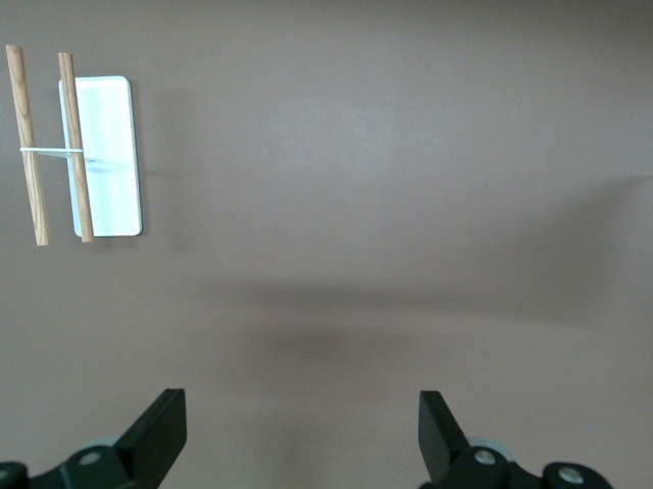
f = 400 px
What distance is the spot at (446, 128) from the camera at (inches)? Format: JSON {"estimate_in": 22.4}
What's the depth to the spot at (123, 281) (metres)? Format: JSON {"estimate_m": 0.625}
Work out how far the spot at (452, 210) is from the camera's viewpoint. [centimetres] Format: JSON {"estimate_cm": 58.4}
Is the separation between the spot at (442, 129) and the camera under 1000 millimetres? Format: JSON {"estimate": true}
